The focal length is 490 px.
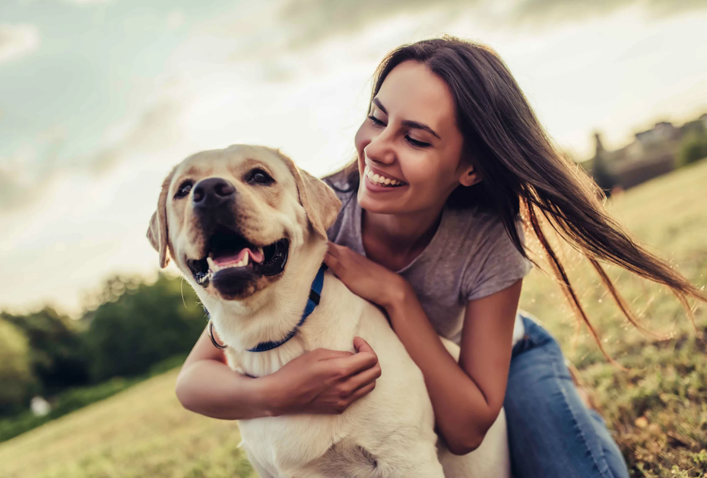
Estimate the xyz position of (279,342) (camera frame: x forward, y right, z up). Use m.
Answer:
(2.09, -0.32, -0.45)

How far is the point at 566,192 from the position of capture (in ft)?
7.61

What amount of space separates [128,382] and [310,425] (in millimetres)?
23795

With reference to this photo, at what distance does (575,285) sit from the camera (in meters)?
2.82

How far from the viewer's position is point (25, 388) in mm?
26766

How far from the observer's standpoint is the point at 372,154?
2266mm

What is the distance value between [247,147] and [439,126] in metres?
0.90

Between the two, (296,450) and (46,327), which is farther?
(46,327)

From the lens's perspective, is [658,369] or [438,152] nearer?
[438,152]

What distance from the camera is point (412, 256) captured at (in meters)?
2.69

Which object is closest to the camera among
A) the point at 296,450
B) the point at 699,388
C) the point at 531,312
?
the point at 296,450

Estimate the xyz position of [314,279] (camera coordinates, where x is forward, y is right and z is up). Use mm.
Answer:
(2139, -170, -177)

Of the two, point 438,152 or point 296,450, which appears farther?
point 438,152

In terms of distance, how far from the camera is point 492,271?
8.08 feet

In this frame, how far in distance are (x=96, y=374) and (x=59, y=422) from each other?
52.4 feet

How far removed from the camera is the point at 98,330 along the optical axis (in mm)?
30625

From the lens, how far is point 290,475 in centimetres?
198

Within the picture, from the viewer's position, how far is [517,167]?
89.7 inches

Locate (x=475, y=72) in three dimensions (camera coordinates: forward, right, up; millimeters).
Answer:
(2324, 585, 799)

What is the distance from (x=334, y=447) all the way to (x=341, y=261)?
81cm

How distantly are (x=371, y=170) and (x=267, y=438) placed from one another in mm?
1280

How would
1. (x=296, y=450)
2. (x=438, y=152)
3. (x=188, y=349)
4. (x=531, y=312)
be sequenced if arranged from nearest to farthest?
(x=296, y=450) < (x=438, y=152) < (x=531, y=312) < (x=188, y=349)

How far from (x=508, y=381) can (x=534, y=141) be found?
1.40 m
